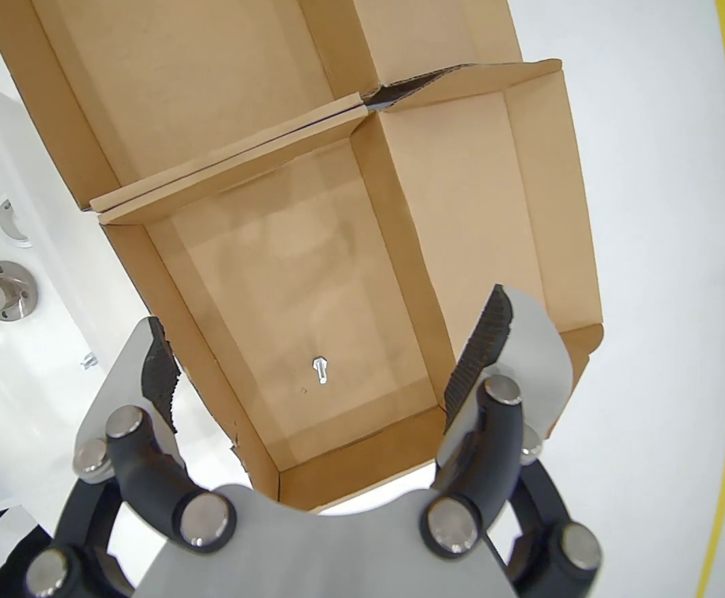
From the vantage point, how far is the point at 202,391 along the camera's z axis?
266mm

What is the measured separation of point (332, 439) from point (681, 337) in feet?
2.063

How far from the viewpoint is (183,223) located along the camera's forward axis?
0.281 metres

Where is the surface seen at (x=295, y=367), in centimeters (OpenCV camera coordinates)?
(-7.4, 7.2, 34.1)

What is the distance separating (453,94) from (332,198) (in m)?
0.133

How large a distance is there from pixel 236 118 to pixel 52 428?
36.0 cm

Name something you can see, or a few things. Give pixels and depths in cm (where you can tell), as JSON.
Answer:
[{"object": "tiny screw", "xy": [88, 361]}, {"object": "flanged metal hub", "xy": [0, 287], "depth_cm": 24.3}]

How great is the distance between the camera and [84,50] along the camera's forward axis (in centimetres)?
22.9

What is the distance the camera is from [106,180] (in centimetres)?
24.5

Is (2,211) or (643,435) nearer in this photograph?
(2,211)

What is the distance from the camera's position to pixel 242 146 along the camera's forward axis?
0.222 m

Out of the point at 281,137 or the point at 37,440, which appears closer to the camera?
the point at 281,137

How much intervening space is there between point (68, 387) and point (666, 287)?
81.6 centimetres

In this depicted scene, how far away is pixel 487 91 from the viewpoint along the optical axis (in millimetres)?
321

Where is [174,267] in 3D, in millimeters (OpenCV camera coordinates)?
(-175, -29, 288)

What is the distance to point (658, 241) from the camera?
1.653ft

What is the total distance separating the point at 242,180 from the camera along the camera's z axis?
11.09 inches

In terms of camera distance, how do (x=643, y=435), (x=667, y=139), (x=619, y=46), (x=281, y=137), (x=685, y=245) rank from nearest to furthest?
(x=281, y=137) < (x=619, y=46) < (x=667, y=139) < (x=685, y=245) < (x=643, y=435)
